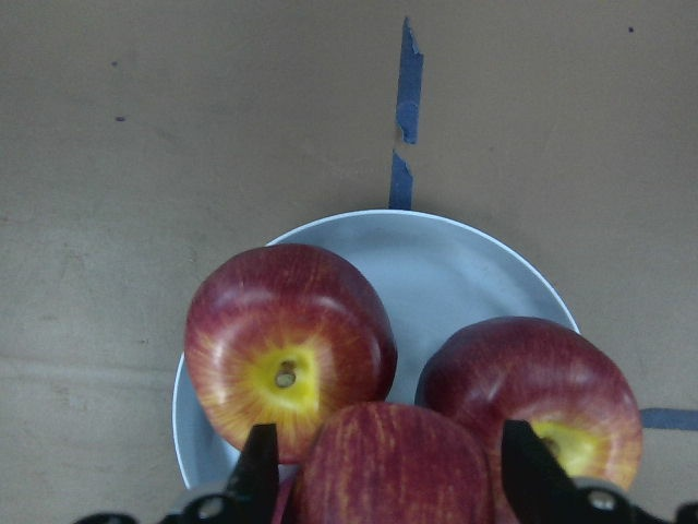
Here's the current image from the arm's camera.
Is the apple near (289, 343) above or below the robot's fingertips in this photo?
above

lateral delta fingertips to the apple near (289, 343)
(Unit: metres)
0.031 m to the left

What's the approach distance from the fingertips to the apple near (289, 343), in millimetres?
5 mm

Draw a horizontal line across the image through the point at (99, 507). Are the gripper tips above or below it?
above

